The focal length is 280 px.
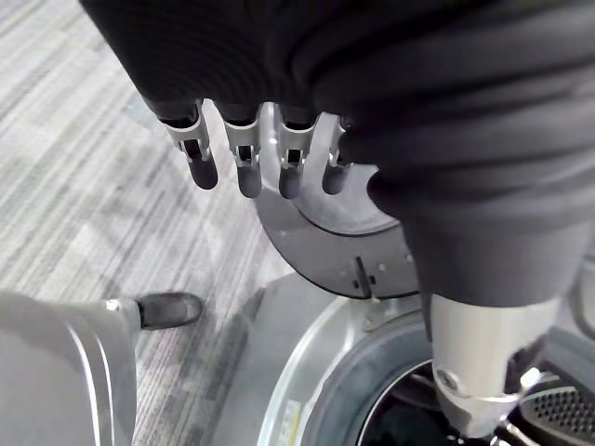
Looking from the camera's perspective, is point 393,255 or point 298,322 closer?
point 393,255

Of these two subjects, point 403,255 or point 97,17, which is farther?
point 403,255

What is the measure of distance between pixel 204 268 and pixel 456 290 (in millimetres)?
626

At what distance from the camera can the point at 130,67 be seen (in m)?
0.07

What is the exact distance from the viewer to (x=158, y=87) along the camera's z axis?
0.07m

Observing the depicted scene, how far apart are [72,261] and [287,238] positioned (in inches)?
16.26

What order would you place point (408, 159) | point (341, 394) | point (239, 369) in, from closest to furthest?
point (408, 159) < point (341, 394) < point (239, 369)

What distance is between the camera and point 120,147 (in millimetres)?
613

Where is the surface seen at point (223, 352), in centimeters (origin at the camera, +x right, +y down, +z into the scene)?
(-17.2, 25.4, 59.7)

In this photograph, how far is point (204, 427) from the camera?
1.775 feet

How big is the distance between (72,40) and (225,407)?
853mm

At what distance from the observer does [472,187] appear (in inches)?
1.89

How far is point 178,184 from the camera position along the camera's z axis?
0.65 m

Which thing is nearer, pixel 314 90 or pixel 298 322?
pixel 314 90

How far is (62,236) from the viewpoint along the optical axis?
0.51 meters

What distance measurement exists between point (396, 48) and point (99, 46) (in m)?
0.89

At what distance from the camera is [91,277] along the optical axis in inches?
20.41

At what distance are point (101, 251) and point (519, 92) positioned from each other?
652 mm

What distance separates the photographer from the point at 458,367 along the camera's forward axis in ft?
0.24

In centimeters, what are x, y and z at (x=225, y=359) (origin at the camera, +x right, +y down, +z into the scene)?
(-16.7, 26.6, 59.4)

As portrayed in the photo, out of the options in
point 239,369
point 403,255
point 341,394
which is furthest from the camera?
point 239,369

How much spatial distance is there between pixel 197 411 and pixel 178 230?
14.26 inches

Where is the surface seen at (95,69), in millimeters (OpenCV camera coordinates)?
(-475, -370, 637)
